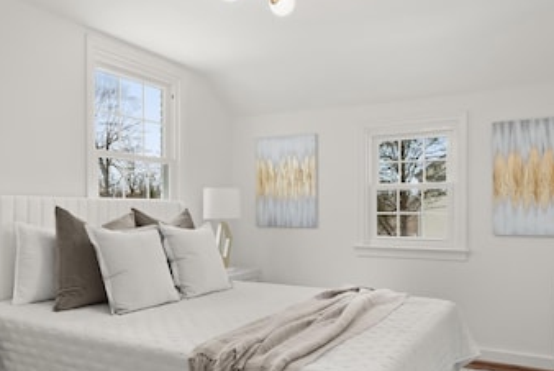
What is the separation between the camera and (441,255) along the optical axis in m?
4.26

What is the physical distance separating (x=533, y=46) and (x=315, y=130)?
1939mm

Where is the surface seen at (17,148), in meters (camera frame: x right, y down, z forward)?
(-1.61, -0.23, 3.18)

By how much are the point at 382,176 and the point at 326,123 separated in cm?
72

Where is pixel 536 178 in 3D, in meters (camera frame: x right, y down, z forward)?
(1.98, -0.05, 3.93)

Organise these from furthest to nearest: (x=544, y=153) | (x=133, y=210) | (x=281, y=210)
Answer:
(x=281, y=210), (x=544, y=153), (x=133, y=210)

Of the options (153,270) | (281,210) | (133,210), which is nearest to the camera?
(153,270)

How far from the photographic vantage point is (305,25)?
3.69 meters

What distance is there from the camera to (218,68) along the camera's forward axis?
4585 mm

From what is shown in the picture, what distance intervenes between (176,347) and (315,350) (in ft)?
1.79

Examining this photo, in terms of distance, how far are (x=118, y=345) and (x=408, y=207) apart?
3.11 metres

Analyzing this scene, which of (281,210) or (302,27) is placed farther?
(281,210)

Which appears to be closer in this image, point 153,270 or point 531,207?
point 153,270

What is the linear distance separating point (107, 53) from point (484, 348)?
3695 mm

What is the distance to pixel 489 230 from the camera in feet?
13.4

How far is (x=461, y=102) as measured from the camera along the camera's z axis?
426 cm

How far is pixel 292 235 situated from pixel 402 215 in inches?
41.7

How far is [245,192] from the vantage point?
5.22 m

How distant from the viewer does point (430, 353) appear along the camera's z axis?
90.2 inches

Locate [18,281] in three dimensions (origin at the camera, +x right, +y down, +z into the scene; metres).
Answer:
(-1.42, 0.53, 2.78)

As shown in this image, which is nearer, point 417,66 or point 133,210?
point 133,210

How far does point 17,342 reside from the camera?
2405 mm

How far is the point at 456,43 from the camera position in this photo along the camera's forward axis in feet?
12.5
